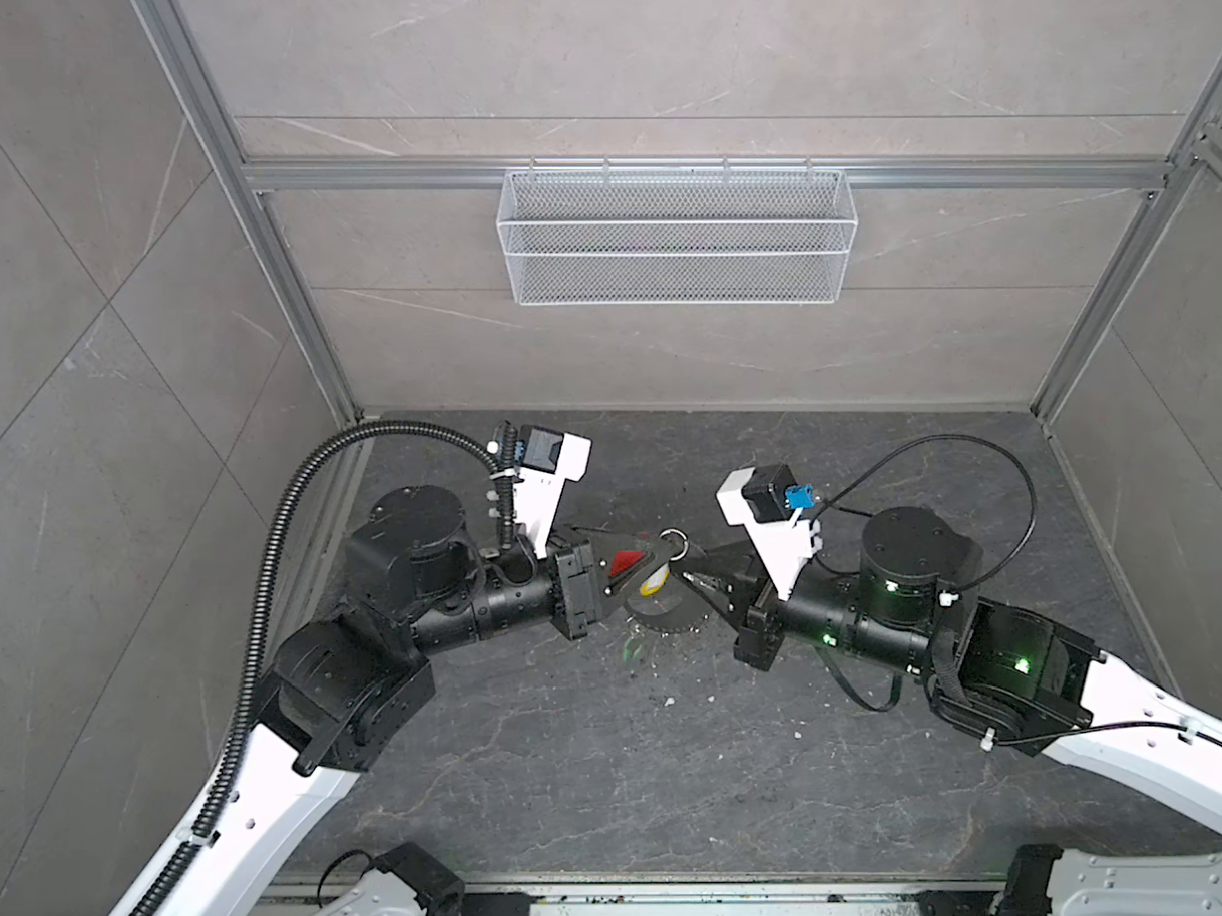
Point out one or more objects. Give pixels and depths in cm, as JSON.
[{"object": "white wire mesh basket", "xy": [722, 246], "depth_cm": 90.0}]
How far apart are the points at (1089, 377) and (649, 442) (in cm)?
71.5
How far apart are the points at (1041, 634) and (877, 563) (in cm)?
12.8
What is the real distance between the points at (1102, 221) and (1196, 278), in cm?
14.2
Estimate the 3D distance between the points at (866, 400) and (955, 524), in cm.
28.4
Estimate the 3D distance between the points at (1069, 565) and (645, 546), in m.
0.776
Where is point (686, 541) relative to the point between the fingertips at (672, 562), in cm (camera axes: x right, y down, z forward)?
1.1, -1.9, -2.2
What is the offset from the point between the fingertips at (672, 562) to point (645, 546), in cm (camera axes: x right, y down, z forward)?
-2.1, -1.7, -3.7
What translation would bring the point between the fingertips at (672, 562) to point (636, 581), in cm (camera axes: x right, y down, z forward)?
-2.8, 1.0, -3.9
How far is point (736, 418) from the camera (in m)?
1.220
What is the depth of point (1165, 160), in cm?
93.0
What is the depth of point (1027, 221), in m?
1.004
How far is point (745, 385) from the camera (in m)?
1.235
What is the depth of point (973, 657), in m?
0.474
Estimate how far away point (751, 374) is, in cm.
122.7
